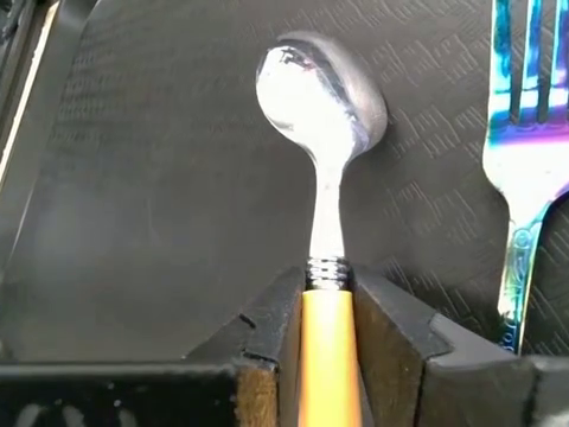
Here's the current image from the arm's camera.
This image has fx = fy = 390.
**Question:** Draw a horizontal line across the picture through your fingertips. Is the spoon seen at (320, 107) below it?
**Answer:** No.

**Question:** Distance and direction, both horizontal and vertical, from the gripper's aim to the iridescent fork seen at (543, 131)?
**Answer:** Move 5.3 cm right and 4.1 cm up.

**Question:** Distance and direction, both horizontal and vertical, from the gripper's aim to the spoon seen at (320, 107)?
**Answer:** Move 0.2 cm left and 4.5 cm up.

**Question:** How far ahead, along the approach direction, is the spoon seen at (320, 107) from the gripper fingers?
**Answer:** The spoon seen at (320, 107) is 1.7 cm ahead.

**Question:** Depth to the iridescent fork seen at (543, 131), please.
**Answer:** Somewhere near 9.6 cm.

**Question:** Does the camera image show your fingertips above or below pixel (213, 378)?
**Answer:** In the camera image, the fingertips are above pixel (213, 378).

